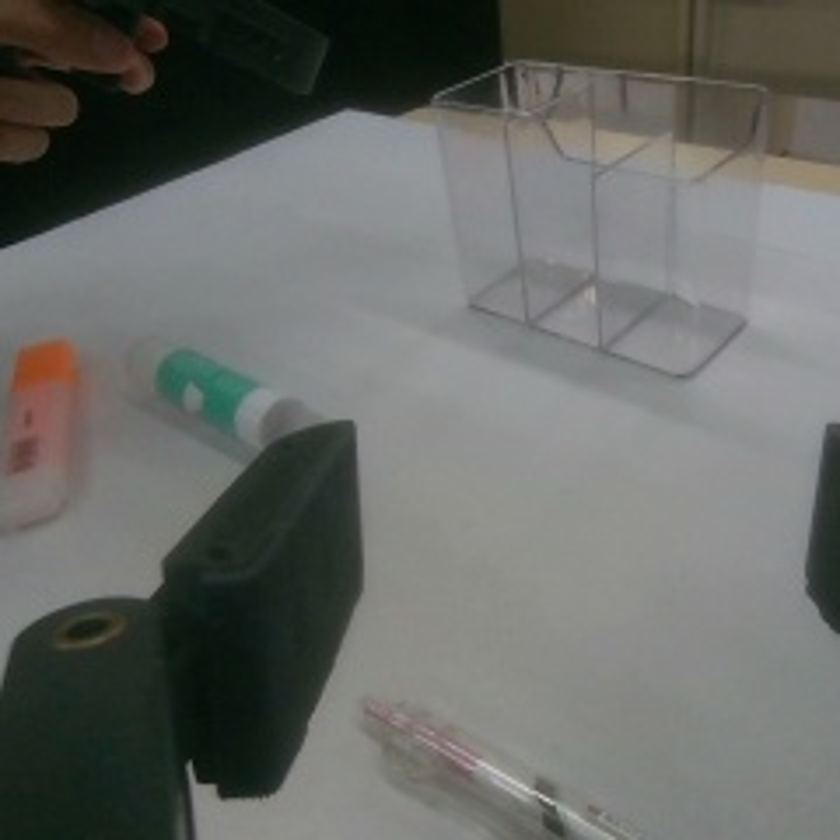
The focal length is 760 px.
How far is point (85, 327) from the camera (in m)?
0.405
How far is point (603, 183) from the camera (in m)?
0.284
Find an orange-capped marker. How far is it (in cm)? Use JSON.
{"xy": [29, 491], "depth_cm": 28.2}
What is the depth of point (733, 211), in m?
0.292
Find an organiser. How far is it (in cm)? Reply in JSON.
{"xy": [617, 201], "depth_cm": 28.4}
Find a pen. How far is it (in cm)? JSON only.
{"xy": [439, 757], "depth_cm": 19.6}
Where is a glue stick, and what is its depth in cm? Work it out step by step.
Position in the image: (211, 393)
Edges: (208, 420), (232, 370)
Span in the image = sqrt((232 - 208)**2 + (420 - 370)**2) = 55 px
Actual span ~ 2.2 cm
Distance from the camera = focal length * actual span / span in the image = 760 * 2.2 / 55 = 30.4 cm
